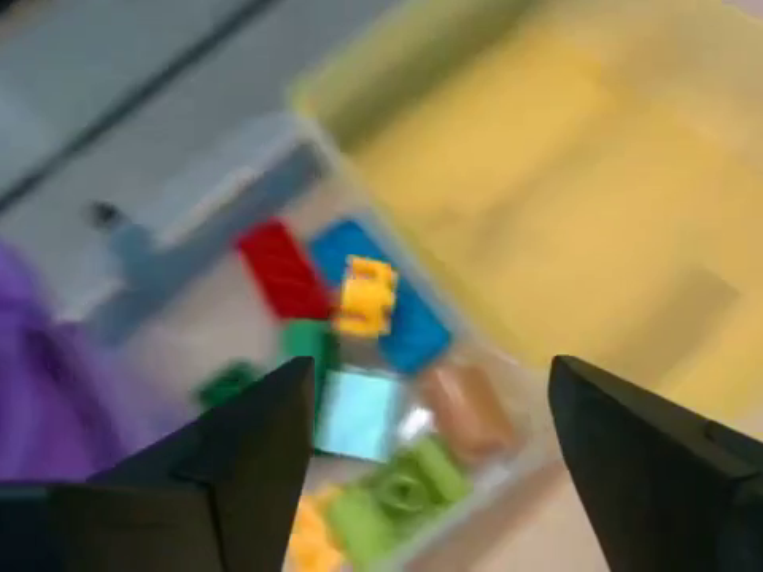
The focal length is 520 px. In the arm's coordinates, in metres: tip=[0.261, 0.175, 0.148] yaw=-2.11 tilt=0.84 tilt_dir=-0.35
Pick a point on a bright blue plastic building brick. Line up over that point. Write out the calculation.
Bright blue plastic building brick: at (417, 340)
Where the gripper would land: (485, 476)
Offset right in the picture ≈ -0.027 m
Offset up in the picture ≈ 0.063 m
Picture right, in the arm's axes = (cos(yaw), sin(yaw)) = (cos(-2.11), sin(-2.11)) = (-0.513, -0.858)
Picture up, in the arm's axes = (-sin(yaw), cos(yaw)) = (0.858, -0.513)
Move = offset right · picture right + offset up · picture up = -0.027 · (-0.513, -0.858) + 0.063 · (0.858, -0.513) = (0.068, -0.009) m
New position = tip + move = (0.261, 0.175) + (0.068, -0.009) = (0.329, 0.166) m
Distance to move = √(0.068² + (-0.009)²) = 0.069 m
Lined up to begin with (within 0.02 m)? 0.069 ≥ 0.02, so no
